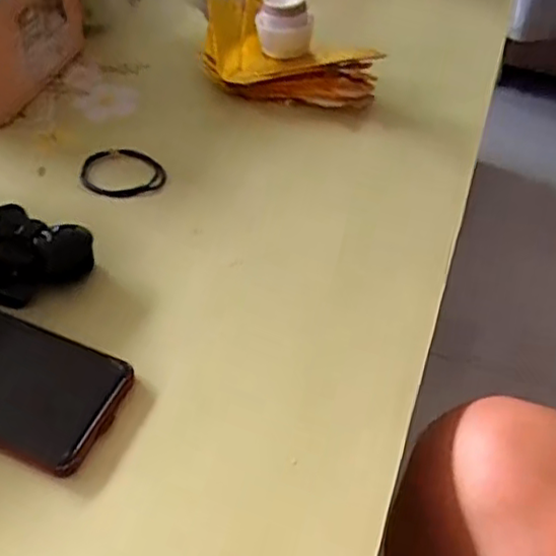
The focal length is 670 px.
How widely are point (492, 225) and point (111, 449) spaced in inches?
43.07

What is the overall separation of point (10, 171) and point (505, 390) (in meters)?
0.821

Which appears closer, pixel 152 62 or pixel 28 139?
pixel 28 139

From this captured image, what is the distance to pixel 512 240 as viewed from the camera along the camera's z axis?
134.6 centimetres

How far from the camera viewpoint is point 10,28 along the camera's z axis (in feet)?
1.715

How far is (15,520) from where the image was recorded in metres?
0.339

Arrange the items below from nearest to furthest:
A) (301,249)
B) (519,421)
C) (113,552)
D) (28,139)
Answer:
(113,552), (519,421), (28,139), (301,249)

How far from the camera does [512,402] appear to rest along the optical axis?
416mm

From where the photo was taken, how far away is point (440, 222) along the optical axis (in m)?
0.780

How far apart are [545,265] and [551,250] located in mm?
43

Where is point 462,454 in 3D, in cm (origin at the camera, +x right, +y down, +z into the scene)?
(10.7, 10.2, 39.0)

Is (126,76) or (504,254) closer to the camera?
(126,76)

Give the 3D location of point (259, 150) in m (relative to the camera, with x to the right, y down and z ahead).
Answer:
(-0.019, -0.127, 0.665)

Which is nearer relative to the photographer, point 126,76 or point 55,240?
point 55,240

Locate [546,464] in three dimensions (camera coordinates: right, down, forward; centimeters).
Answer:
(14.9, 10.3, 37.5)

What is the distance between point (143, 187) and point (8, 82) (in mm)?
156

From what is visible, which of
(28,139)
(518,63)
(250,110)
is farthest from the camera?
(518,63)

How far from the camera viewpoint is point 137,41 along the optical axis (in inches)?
25.73

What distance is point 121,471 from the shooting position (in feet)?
1.189

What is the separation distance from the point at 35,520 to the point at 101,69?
44.8 cm

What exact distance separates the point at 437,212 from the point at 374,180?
0.380 feet

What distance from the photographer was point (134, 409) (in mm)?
389

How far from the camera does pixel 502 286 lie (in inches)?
56.78
